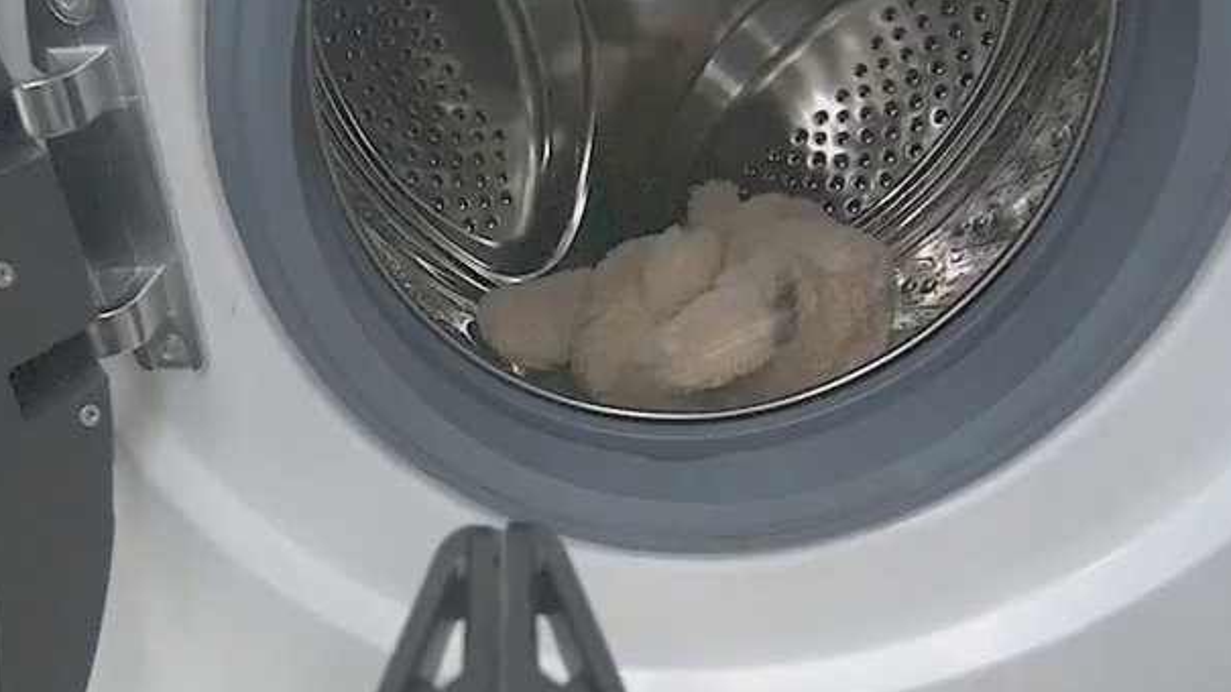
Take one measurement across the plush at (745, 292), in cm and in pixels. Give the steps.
Physical size ≈ 18.1 cm
Edges: (574, 378), (863, 234)
Size in the image = √((863 − 574)² + (378 − 234)²) = 323 px
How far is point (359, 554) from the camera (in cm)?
43.6
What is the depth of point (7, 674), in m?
0.321
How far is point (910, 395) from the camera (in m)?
0.414
